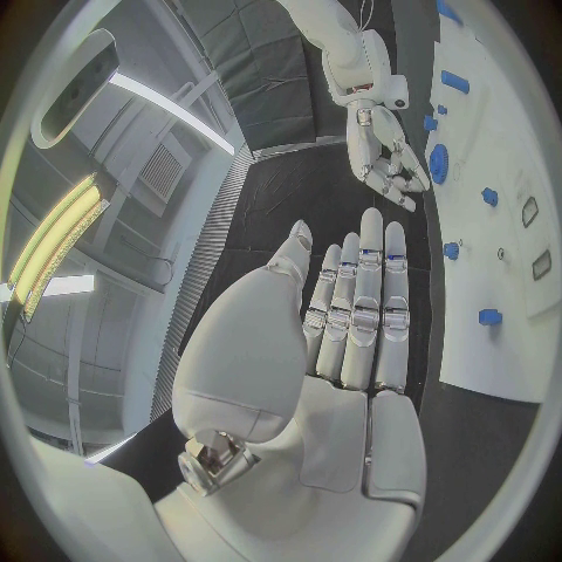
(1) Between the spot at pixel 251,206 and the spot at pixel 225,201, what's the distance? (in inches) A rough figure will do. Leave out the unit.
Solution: 15
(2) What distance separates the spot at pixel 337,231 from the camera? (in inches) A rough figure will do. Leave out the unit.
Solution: 31
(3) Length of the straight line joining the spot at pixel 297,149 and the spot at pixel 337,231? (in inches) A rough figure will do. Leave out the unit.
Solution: 29
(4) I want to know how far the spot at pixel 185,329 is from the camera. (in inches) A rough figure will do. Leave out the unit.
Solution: 44
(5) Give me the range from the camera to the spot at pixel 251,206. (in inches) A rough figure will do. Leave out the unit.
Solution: 45
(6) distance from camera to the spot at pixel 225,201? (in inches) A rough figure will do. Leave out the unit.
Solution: 53
